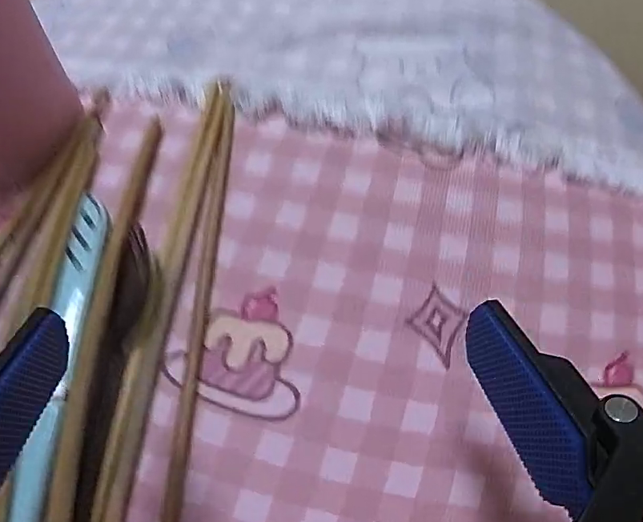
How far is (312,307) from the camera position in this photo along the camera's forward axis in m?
0.20

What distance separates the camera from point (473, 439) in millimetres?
173

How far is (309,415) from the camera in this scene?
0.18 meters

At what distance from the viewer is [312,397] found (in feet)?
0.60

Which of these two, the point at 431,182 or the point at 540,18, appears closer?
the point at 431,182

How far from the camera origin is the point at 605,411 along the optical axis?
0.245 feet

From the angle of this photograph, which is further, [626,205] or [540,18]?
[540,18]

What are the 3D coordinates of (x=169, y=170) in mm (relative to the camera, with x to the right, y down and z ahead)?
(-75, -44, 234)

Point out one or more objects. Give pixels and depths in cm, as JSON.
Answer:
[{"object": "chopsticks", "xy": [204, 300], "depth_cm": 20.1}, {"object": "spoon", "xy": [134, 285], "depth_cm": 20.1}, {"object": "white fringed cloth", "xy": [346, 29], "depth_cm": 27.4}, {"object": "blue utensil", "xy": [38, 482], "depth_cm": 16.0}]

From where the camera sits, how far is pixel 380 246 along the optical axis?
0.695 feet

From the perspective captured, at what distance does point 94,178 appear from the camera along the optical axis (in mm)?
234

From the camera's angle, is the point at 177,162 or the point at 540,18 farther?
the point at 540,18

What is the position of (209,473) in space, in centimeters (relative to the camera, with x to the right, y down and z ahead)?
(-3.9, 8.1, 17.1)

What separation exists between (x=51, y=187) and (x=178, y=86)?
0.294 ft

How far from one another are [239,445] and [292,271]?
0.07 metres

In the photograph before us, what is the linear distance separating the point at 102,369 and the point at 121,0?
0.895 feet

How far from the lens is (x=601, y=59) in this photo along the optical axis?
0.26 meters

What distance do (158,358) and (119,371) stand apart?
0.02 meters
